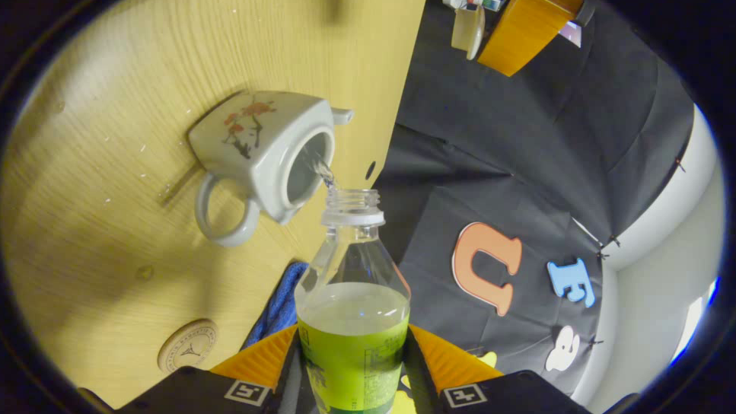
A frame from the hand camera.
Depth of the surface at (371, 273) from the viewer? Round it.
It's roughly 0.11 m from the lens.

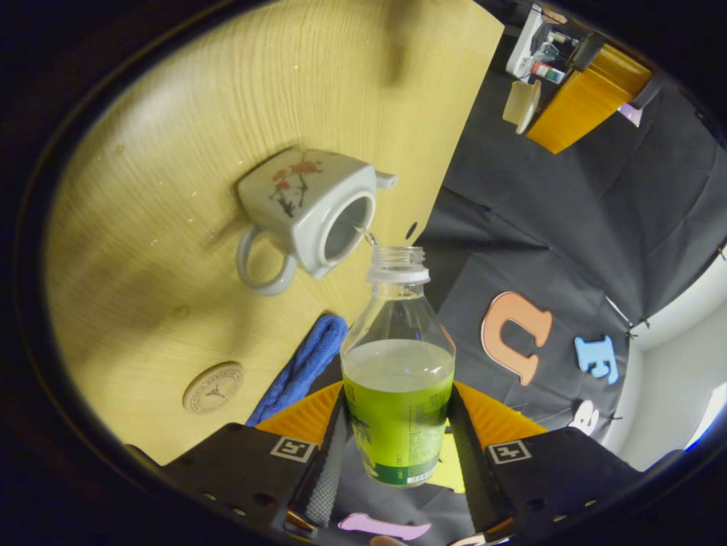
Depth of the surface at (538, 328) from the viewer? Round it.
It's roughly 0.73 m from the lens.

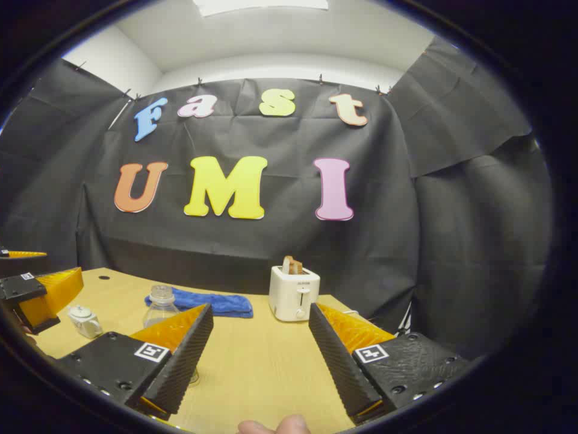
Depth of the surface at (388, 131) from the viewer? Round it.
It's roughly 0.90 m from the lens.

